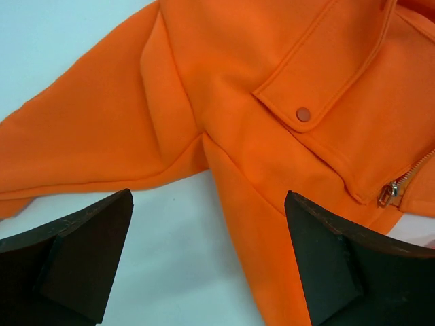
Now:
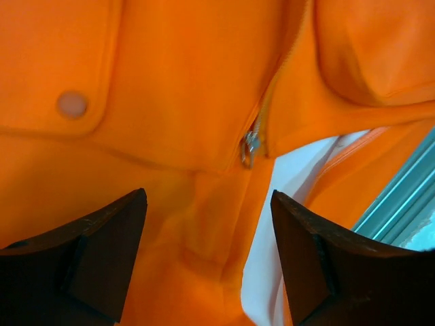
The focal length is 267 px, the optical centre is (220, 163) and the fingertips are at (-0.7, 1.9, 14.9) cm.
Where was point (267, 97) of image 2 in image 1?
[419, 165]
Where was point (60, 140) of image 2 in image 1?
[287, 128]
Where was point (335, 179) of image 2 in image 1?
out of view
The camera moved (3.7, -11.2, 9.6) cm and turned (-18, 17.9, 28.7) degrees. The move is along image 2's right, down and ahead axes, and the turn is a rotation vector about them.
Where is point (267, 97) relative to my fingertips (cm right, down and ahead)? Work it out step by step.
Same point in image 1: (419, 165)
Lens distortion: small
With the camera's turn undone = (419, 165) rotated by (18, -17.9, -28.7) degrees = (284, 15)
Shift in y = 15 - 97 = -82 px
Pixels from centre = 15 - 163 = -148 px
Depth = (focal length × move down - pixels from centre × move ahead) / shift = (267 × (-11.2) - (-148) × 9.6) / (-82) = (-2990.4 - (-1420.8)) / (-82) = -1569.6 / (-82) = 19.1 cm
Right of the camera = (x - centre x) × depth / focal length = (267 - 220) × 19.1 / 267 = 3.4 cm
Down from the camera = (y - centre y) × depth / focal length = (97 - 163) × 19.1 / 267 = -4.7 cm
From the fingertips = (right, down, depth) - fingertips = (3.4, -4.7, 19.1) - (-0.7, 1.9, 14.9) = (4.1, -6.6, 4.2) cm
Between the fingers? no
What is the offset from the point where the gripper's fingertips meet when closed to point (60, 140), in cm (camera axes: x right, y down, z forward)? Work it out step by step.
Same point in image 1: (287, 128)
Lens distortion: small
With the camera's turn undone = (287, 128) rotated by (18, -17.9, -28.7) degrees = (158, 30)
Shift in y = 30 - 140 = -110 px
Pixels from centre = 30 - 163 = -133 px
Depth = (focal length × move down - pixels from centre × move ahead) / shift = (267 × (-11.2) - (-133) × 9.6) / (-110) = (-2990.4 - (-1276.8)) / (-110) = -1713.6 / (-110) = 15.6 cm
Right of the camera = (x - centre x) × depth / focal length = (60 - 220) × 15.6 / 267 = -9.3 cm
Down from the camera = (y - centre y) × depth / focal length = (140 - 163) × 15.6 / 267 = -1.3 cm
From the fingertips = (right, down, depth) - fingertips = (-9.3, -1.3, 15.6) - (-0.7, 1.9, 14.9) = (-8.6, -3.2, 0.7) cm
Between the fingers? no
